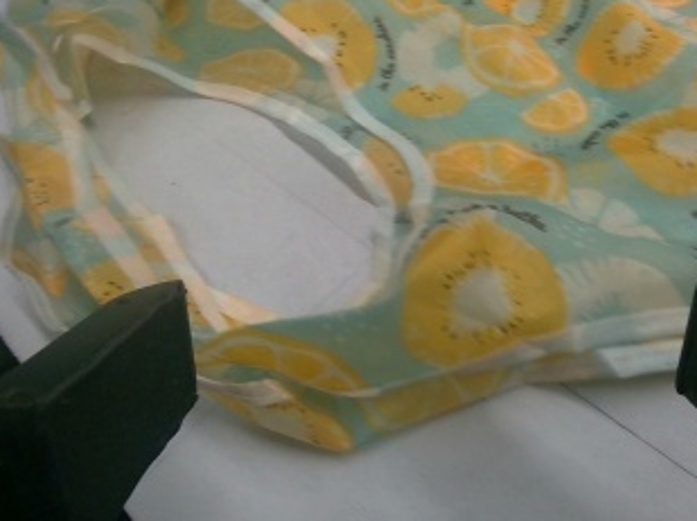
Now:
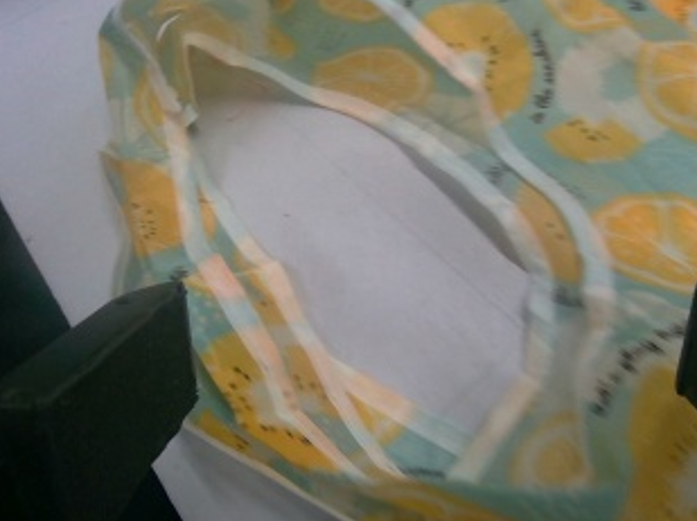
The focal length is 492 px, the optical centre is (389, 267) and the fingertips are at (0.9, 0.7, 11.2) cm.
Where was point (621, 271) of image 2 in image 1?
[441, 187]
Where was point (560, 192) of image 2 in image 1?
[400, 140]
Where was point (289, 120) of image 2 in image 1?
[178, 110]
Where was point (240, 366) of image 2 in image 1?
[114, 281]
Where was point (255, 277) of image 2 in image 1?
[138, 226]
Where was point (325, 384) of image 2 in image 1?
[200, 304]
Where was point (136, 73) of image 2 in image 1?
[27, 67]
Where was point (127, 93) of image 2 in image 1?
[19, 84]
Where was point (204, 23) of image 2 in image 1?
[93, 28]
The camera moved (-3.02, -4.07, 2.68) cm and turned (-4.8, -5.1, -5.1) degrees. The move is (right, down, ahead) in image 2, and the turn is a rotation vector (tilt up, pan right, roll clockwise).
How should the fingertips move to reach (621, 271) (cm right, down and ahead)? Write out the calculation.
In image 1: (441, 187)
Lens distortion: small
Corrected for the turn = (441, 187) rotated by (4.8, 5.1, 5.1) degrees = (496, 150)
Parallax in x = 496 - 621 = -125 px
Pixels from centre = 496 - 389 = 107 px
Depth = (focal length * move right - pixels from centre * move ahead) / parallax = (492 * (-3.02) - 107 * 2.68) / (-125) = (-1485.84 - 286.76) / (-125) = -1772.6 / (-125) = 14.2 cm
Right of the camera = (x - centre x) * depth / focal length = (621 - 389) * 14.2 / 492 = 6.7 cm
Down from the camera = (y - centre y) * depth / focal length = (271 - 267) * 14.2 / 492 = 0.1 cm
From the fingertips = (right, down, depth) - fingertips = (6.7, 0.1, 14.2) - (0.9, 0.7, 11.2) = (5.8, -0.6, 3.0) cm
Between the fingers? no
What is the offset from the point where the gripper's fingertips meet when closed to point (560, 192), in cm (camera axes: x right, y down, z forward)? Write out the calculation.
In image 1: (400, 140)
Lens distortion: small
Corrected for the turn = (400, 140) rotated by (4.8, 5.1, 5.1) degrees = (458, 97)
Parallax in x = 458 - 560 = -102 px
Pixels from centre = 458 - 389 = 69 px
Depth = (focal length * move right - pixels from centre * move ahead) / parallax = (492 * (-3.02) - 69 * 2.68) / (-102) = (-1485.84 - 184.92) / (-102) = -1670.76 / (-102) = 16.4 cm
Right of the camera = (x - centre x) * depth / focal length = (560 - 389) * 16.4 / 492 = 5.7 cm
Down from the camera = (y - centre y) * depth / focal length = (192 - 267) * 16.4 / 492 = -2.5 cm
From the fingertips = (right, down, depth) - fingertips = (5.7, -2.5, 16.4) - (0.9, 0.7, 11.2) = (4.8, -3.2, 5.2) cm
Between the fingers? no
